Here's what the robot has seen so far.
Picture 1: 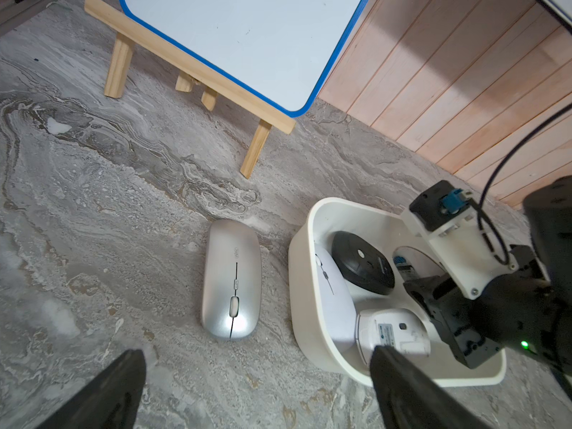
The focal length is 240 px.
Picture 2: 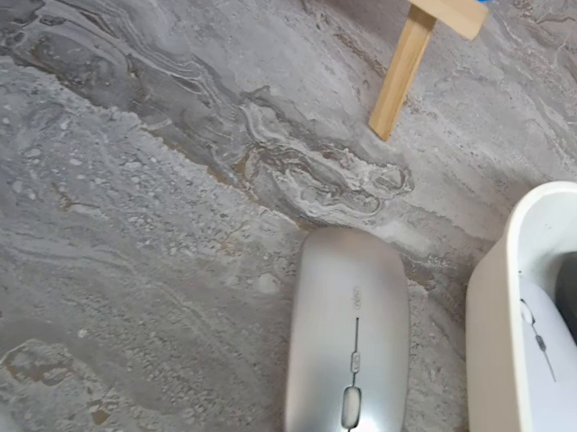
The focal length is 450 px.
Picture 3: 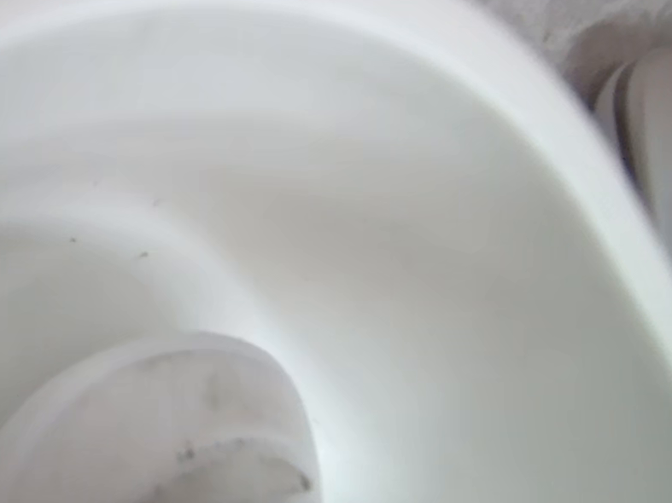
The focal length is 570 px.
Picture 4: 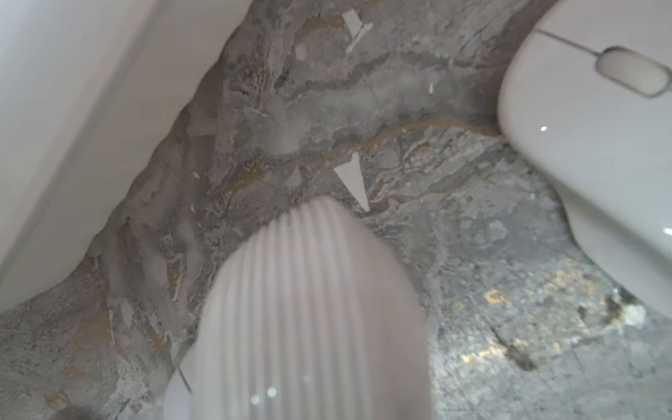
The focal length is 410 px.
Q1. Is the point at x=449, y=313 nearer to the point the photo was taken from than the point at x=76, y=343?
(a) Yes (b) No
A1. a

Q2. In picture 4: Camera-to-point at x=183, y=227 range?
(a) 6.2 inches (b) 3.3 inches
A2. a

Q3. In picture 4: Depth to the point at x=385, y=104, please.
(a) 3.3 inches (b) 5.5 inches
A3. b

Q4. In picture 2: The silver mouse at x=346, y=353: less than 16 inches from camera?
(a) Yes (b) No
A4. a

